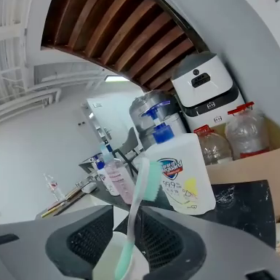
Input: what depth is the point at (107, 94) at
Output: Roughly 323.8 centimetres from the viewpoint.
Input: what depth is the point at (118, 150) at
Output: Roughly 138.9 centimetres from the viewpoint.
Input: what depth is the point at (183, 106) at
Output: Roughly 109.9 centimetres from the viewpoint.
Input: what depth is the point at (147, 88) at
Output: Roughly 227.7 centimetres from the viewpoint.
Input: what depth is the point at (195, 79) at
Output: Roughly 86.0 centimetres from the viewpoint.
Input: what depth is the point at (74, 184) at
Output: Roughly 192.3 centimetres from the viewpoint.
